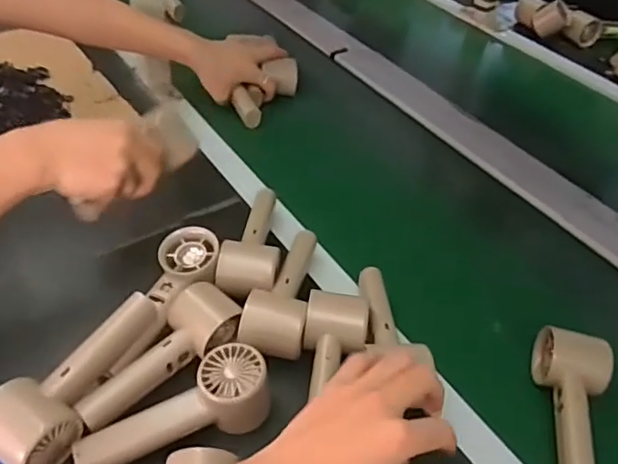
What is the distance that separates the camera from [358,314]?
494mm

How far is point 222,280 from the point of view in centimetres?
52.9

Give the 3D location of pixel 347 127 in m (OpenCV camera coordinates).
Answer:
(0.060, -0.162, 0.858)

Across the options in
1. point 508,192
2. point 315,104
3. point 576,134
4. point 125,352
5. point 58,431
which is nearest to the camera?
point 58,431

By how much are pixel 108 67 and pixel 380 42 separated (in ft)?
4.70

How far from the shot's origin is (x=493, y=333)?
67.9 cm

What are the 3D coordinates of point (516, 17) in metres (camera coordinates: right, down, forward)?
(0.437, -0.451, 1.158)

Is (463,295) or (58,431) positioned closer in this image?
(58,431)

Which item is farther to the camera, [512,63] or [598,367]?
[512,63]

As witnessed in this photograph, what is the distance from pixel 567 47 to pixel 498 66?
0.481 feet

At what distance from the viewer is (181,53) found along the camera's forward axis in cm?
79.8

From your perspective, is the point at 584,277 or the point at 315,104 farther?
the point at 315,104

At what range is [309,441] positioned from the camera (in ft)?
1.07

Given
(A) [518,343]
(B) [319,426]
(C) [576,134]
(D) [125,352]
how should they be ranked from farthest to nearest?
1. (C) [576,134]
2. (A) [518,343]
3. (D) [125,352]
4. (B) [319,426]

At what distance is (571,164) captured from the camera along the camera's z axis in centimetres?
119.6

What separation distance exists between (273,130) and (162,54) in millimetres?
188

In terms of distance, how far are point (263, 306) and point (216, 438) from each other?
117 millimetres

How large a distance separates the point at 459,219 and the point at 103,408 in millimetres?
522

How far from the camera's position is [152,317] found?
495 mm

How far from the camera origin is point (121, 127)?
551 mm

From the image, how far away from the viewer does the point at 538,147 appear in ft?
4.09

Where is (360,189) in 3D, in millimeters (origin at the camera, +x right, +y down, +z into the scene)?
(77, -62, 810)

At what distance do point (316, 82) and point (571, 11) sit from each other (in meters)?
0.57
